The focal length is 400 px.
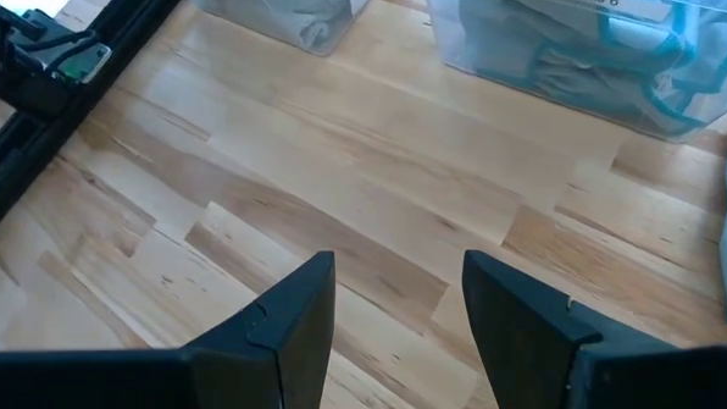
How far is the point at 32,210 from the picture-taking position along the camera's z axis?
0.431 meters

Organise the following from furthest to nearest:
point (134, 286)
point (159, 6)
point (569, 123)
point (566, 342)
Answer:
point (159, 6)
point (134, 286)
point (569, 123)
point (566, 342)

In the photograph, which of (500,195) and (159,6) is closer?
(500,195)

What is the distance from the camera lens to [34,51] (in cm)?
46.8

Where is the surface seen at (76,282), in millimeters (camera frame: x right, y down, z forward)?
(-279, 76, 383)

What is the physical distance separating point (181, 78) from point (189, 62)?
0.071 ft

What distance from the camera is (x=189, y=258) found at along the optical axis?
36.3 centimetres

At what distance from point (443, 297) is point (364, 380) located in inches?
3.33

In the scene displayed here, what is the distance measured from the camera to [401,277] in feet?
1.018

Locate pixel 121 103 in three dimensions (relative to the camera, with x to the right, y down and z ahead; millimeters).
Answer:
(-280, -117, 455)

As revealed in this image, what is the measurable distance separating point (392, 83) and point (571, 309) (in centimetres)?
33.1

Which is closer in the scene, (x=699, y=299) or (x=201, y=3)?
(x=699, y=299)

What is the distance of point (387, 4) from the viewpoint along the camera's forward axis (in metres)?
0.408

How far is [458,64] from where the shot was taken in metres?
0.355

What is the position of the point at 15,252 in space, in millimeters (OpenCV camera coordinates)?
(-368, 50, 416)

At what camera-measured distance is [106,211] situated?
40.5 cm

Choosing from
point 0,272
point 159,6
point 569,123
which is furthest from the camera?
point 159,6

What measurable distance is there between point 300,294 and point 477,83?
323mm

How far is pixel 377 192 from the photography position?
0.340m

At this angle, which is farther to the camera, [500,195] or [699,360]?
[500,195]

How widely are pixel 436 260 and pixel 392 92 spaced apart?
16.4 centimetres

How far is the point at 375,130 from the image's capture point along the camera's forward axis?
361 mm

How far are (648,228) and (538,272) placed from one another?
3.26 inches
